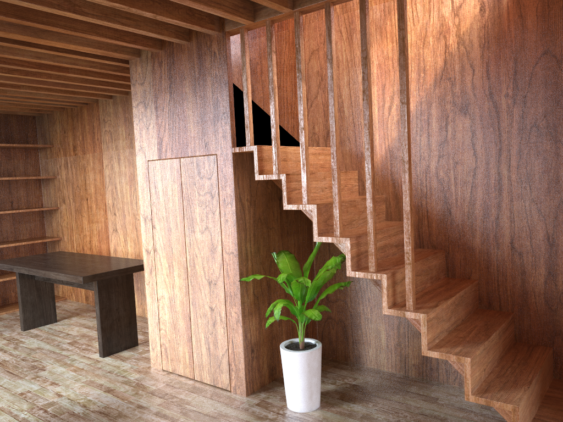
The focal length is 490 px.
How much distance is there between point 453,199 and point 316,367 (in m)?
1.33

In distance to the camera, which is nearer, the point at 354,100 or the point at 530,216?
the point at 530,216

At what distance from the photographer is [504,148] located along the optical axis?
9.29 ft

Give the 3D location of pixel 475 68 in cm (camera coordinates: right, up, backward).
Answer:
(110, 86, -289)

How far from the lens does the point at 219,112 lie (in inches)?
120

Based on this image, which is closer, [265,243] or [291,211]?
[265,243]

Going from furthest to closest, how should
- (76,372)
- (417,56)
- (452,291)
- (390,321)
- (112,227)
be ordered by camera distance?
1. (112,227)
2. (76,372)
3. (390,321)
4. (417,56)
5. (452,291)

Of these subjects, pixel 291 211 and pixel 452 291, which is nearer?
pixel 452 291

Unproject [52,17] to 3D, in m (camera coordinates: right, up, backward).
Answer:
(-1.33, 1.10, -2.73)

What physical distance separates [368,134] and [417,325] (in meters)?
1.11

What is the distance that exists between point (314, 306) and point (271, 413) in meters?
0.69

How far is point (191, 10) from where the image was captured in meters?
2.80

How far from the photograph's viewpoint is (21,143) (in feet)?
19.7

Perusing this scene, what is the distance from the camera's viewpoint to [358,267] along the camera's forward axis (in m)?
2.63

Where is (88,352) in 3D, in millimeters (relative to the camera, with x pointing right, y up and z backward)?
(-1697, -1170, -4110)

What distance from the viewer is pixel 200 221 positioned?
3240mm

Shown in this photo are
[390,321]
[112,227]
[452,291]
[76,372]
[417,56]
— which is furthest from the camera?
[112,227]

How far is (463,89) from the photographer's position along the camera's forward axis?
2.94m

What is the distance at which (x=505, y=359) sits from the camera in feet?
8.65

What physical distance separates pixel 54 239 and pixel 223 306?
3692 mm

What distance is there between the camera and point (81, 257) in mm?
4666

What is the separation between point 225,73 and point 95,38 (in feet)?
2.67

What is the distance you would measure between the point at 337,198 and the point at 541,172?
3.82 ft
